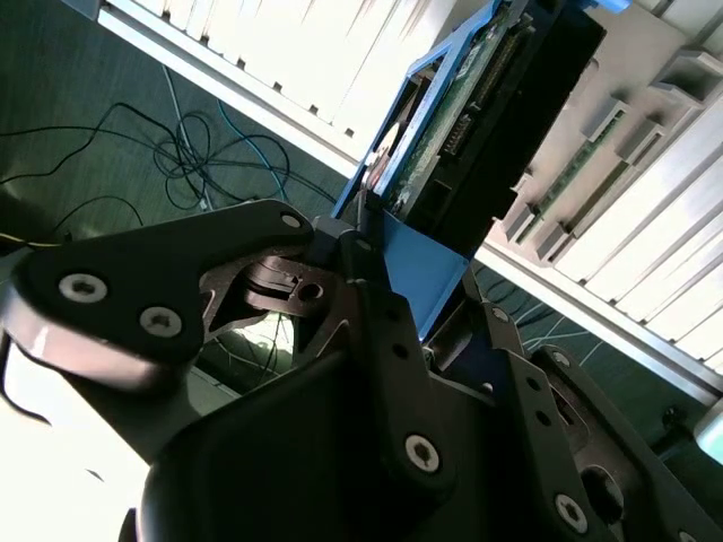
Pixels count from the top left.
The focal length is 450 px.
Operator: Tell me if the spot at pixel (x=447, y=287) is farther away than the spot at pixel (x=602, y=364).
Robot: no
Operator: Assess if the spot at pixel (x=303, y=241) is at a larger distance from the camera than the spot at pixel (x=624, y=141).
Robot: no
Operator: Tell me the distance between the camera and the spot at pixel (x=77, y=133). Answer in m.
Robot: roughly 1.43 metres
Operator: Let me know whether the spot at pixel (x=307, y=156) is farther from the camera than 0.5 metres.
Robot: yes
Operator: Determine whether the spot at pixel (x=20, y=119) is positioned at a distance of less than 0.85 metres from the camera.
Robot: no
